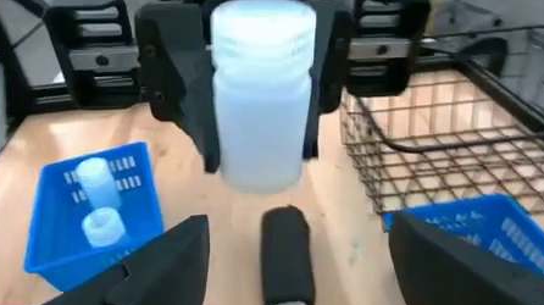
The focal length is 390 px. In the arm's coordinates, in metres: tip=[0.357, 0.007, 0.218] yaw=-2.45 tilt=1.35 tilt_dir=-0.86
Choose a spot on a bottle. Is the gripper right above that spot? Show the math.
Bottle: at (261, 86)
Going straight down, the gripper lands: below the image
Gap right in the image ≈ -0.008 m
Gap up in the image ≈ 0.027 m
Image right, in the arm's axes = (cos(yaw), sin(yaw)) = (cos(-2.45), sin(-2.45)) = (-0.770, -0.638)
Image up, in the arm's axes = (-sin(yaw), cos(yaw)) = (0.638, -0.770)
Move = gap right * image right + gap up * image up = -0.008 * (-0.770, -0.638) + 0.027 * (0.638, -0.770) = (0.023, -0.016) m
Goal = tip + move = (0.357, 0.007) + (0.023, -0.016) = (0.380, -0.009) m
Length of the move = sqrt(0.023^2 + (-0.016)^2) = 0.028 m
Lined up (within 0.02 m)? 0.028 >= 0.02, so no
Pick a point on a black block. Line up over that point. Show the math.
Black block: at (284, 259)
Going straight down, the gripper lands: below the image
Gap right in the image ≈ -0.007 m
Gap up in the image ≈ 0.153 m
Image right, in the arm's axes = (cos(yaw), sin(yaw)) = (cos(-2.45), sin(-2.45)) = (-0.770, -0.638)
Image up, in the arm's axes = (-sin(yaw), cos(yaw)) = (0.638, -0.770)
Move = gap right * image right + gap up * image up = -0.007 * (-0.770, -0.638) + 0.153 * (0.638, -0.770) = (0.103, -0.113) m
Goal = tip + move = (0.357, 0.007) + (0.103, -0.113) = (0.460, -0.106) m
Length of the move = sqrt(0.103^2 + (-0.113)^2) = 0.153 m
Already lined up (within 0.02 m)? 0.153 >= 0.02, so no
